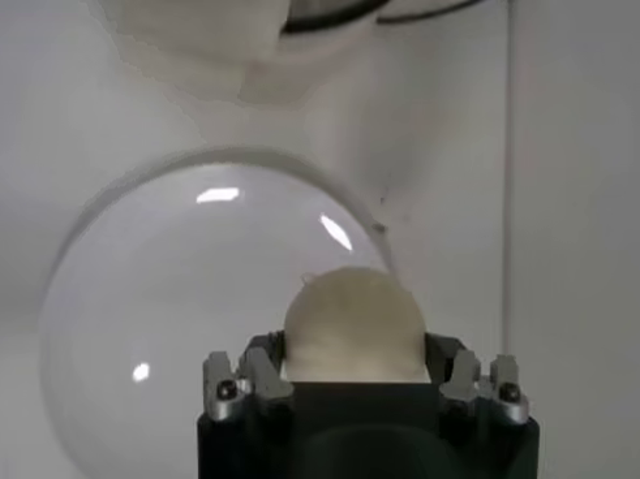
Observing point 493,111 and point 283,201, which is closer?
point 283,201

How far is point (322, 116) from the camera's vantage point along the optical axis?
43.0 centimetres

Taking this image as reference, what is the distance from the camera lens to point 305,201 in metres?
0.415

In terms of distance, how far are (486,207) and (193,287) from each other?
0.318m

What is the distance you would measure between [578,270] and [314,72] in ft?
1.139

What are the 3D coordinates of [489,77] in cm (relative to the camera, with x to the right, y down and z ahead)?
(19.2, -18.4, 47.6)

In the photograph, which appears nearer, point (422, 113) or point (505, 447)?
point (505, 447)

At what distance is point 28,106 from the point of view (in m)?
0.374

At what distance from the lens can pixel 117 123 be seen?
1.275 feet

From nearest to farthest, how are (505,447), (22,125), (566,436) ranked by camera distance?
(505,447)
(22,125)
(566,436)

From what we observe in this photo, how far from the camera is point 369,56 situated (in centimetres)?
44.6

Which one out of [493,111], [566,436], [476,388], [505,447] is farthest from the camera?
[493,111]

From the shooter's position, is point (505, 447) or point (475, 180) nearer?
point (505, 447)

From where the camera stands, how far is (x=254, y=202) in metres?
0.406

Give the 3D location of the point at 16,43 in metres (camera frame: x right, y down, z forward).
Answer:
(-0.263, -0.170, 0.376)

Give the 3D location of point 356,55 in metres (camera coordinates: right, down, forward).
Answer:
(0.038, -0.192, 0.443)

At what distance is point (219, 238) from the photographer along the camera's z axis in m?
0.398

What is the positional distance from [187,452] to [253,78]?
35.2cm

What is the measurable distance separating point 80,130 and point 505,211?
0.433 meters

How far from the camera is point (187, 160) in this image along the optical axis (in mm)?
397

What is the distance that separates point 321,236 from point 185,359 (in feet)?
0.552

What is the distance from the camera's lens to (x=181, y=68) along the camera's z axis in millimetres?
404

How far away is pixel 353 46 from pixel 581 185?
30.1cm
